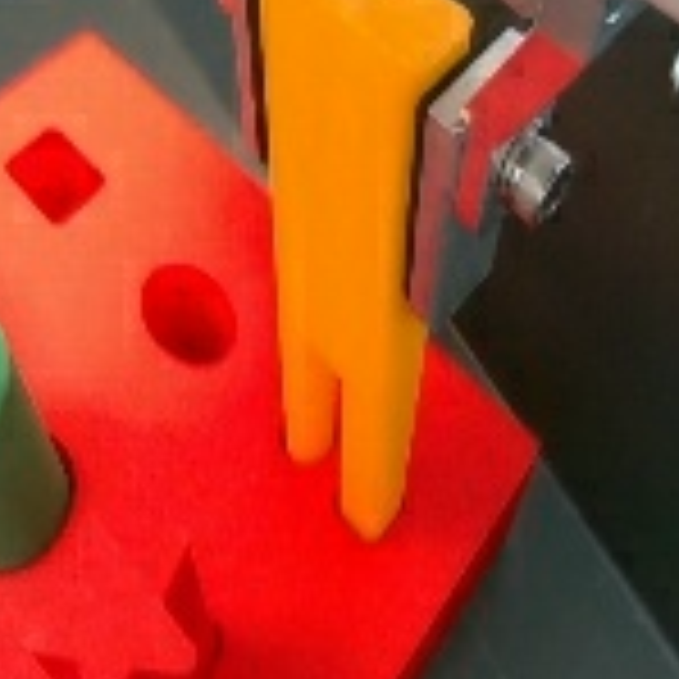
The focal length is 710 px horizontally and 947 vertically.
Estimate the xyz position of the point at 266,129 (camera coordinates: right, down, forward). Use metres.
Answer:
(-0.015, -0.033, 0.150)

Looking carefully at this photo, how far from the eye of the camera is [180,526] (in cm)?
21.2

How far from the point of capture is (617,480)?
0.839ft

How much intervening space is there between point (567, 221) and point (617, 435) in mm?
60

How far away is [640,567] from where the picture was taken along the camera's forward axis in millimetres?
254

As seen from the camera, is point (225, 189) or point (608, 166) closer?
point (608, 166)

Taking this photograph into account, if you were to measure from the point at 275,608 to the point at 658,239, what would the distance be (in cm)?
14.7

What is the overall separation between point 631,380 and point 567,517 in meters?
0.05

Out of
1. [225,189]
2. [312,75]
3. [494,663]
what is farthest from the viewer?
[225,189]

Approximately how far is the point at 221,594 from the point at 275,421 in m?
0.04

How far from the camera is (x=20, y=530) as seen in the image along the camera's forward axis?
0.639ft

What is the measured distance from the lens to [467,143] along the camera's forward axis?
0.11m

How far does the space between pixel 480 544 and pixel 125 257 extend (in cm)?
14.4

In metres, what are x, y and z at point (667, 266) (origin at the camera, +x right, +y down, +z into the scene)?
(0.104, -0.017, 0.227)

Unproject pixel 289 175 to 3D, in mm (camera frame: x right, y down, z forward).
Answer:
(-11, -26, 149)

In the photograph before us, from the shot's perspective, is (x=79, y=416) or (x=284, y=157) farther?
(x=79, y=416)

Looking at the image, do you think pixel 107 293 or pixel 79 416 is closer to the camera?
pixel 79 416

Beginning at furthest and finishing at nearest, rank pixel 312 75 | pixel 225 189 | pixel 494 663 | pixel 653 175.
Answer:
pixel 225 189 → pixel 494 663 → pixel 653 175 → pixel 312 75

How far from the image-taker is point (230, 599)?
0.20 m

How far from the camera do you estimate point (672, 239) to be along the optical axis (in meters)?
0.22

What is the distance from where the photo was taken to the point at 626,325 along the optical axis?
0.795 feet

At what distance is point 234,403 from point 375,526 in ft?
0.19

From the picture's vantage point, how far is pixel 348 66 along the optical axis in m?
0.12
